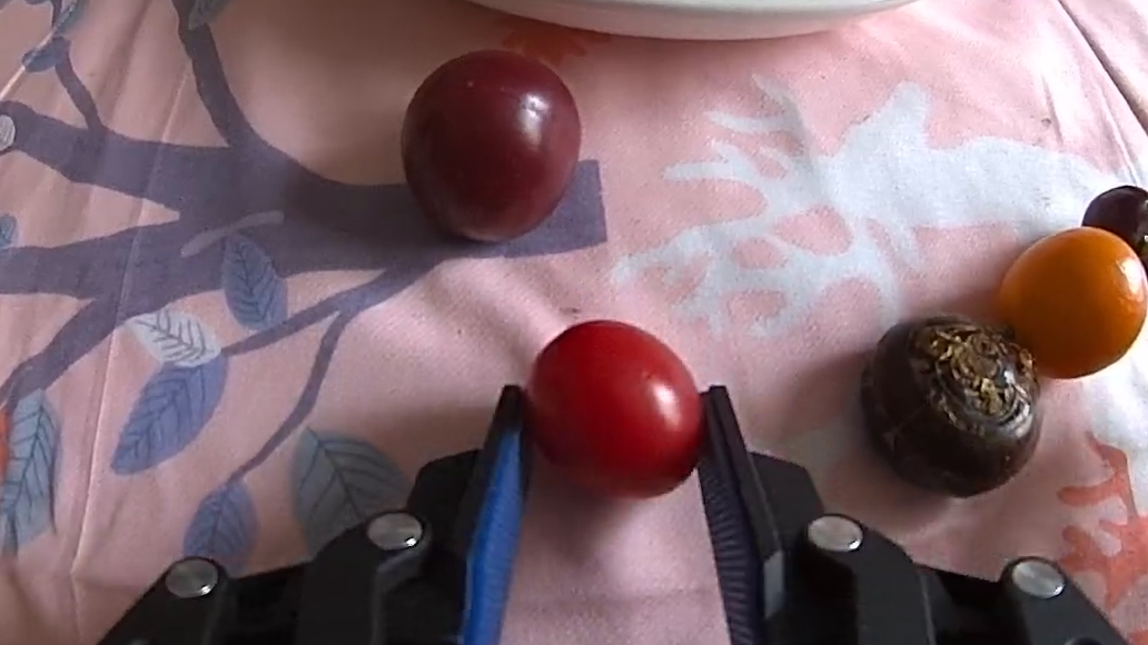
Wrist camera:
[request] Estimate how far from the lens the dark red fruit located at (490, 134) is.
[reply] 13.3 centimeters
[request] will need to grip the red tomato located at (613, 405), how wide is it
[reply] 2.9 centimeters
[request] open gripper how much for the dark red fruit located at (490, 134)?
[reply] 3.7 centimeters
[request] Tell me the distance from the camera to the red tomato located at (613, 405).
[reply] 10.5 centimeters
